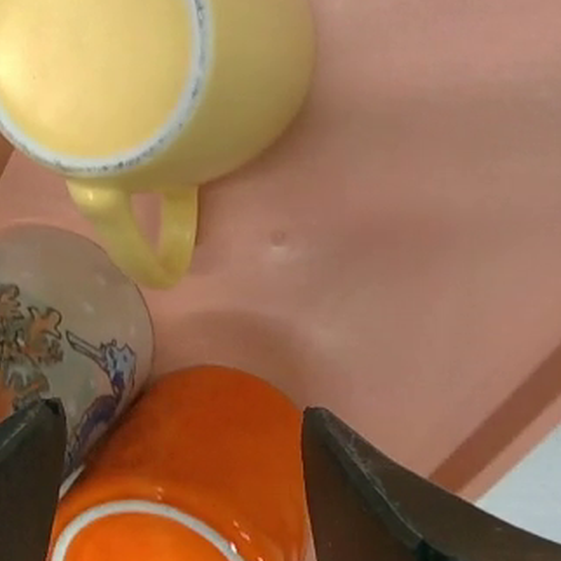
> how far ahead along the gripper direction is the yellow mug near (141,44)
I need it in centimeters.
5.8
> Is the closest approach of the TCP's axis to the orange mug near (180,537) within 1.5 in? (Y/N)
N
